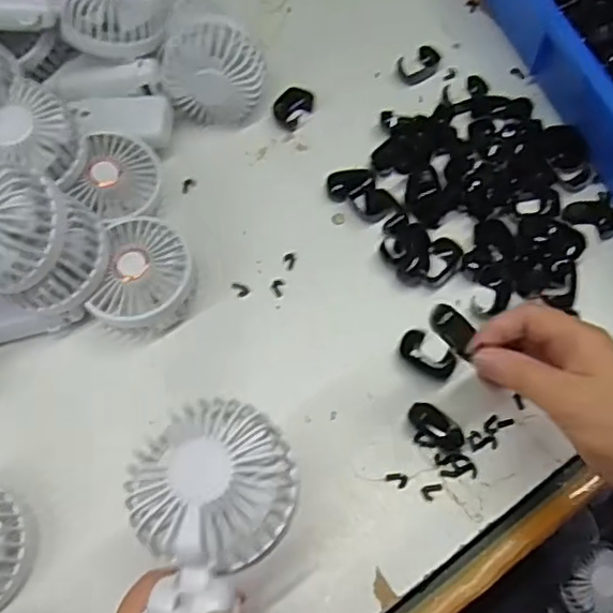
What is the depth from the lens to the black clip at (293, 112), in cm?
58.7
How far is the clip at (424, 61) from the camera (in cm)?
63.2
